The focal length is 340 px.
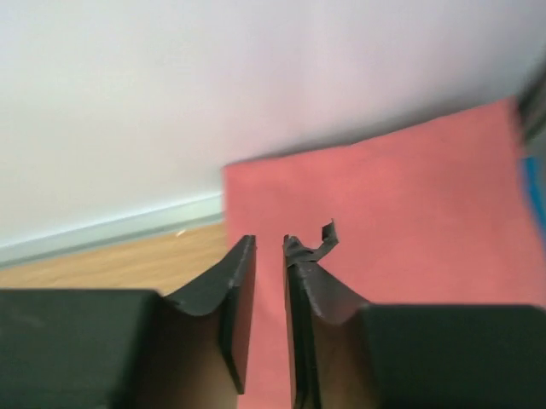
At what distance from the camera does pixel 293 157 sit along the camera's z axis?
316 millimetres

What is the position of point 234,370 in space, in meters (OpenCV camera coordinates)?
(-0.009, 0.039, 0.077)

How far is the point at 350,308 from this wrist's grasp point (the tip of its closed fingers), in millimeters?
78

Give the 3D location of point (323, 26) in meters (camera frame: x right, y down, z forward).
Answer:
(0.028, -0.101, 0.189)

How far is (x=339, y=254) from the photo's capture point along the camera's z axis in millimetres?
287

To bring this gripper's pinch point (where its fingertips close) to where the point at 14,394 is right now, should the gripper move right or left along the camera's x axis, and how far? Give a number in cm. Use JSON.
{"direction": "left", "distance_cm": 2.0}

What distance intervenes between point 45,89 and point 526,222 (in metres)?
0.35

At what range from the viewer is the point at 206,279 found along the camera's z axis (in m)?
0.09

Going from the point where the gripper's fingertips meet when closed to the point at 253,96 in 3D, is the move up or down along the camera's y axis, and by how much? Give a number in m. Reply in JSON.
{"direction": "up", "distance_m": 0.095}

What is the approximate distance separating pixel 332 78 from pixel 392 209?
4.74 inches

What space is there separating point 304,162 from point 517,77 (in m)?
0.18

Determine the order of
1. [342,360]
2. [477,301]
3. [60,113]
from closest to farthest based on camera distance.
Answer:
1. [342,360]
2. [60,113]
3. [477,301]

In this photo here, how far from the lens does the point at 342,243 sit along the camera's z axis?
0.947 feet

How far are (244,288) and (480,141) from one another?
0.871 ft

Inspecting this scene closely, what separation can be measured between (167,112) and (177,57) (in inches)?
2.20

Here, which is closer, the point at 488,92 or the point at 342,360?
the point at 342,360

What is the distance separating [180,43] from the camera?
18.7 cm

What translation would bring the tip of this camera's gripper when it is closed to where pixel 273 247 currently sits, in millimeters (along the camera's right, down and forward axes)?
(2, 22, 155)

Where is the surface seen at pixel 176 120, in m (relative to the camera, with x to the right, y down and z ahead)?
(-0.075, -0.064, 0.254)

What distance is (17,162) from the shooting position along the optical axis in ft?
0.91

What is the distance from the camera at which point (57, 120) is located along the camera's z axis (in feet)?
0.77

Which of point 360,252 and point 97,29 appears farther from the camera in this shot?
point 360,252

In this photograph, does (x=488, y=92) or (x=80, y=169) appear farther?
(x=80, y=169)

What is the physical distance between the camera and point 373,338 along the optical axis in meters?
0.03

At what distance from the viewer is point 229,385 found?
78 mm

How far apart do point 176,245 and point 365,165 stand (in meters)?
0.24

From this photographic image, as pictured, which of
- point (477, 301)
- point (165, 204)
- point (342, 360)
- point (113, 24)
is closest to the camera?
point (342, 360)
